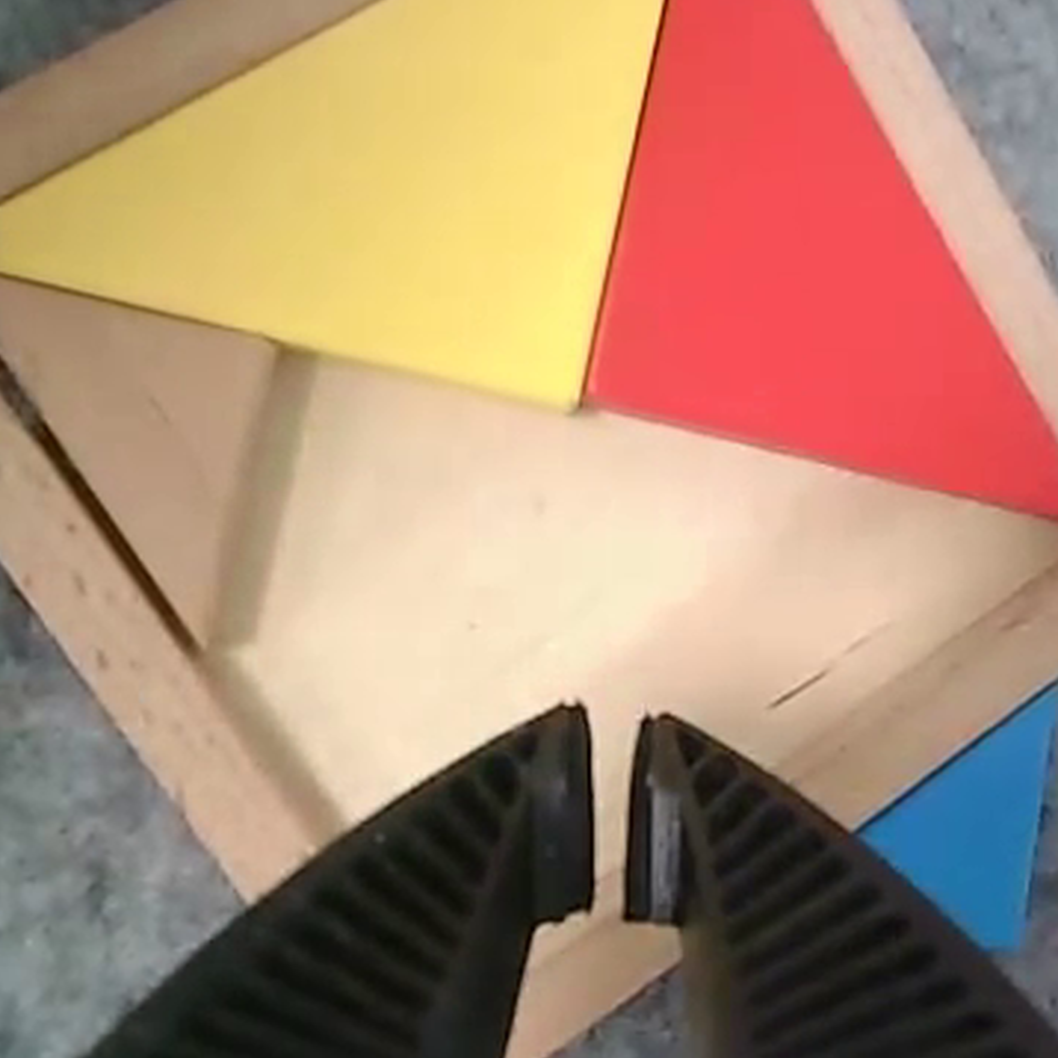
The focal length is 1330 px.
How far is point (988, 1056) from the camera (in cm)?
8.7
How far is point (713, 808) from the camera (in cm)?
11.6
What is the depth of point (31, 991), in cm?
15.1
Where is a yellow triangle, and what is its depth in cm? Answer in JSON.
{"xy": [379, 166], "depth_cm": 14.9}
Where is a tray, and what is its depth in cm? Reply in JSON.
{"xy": [42, 571], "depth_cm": 14.3}
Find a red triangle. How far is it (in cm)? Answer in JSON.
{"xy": [793, 285], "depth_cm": 16.2}
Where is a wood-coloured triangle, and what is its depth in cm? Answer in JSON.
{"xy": [143, 421], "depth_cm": 14.8}
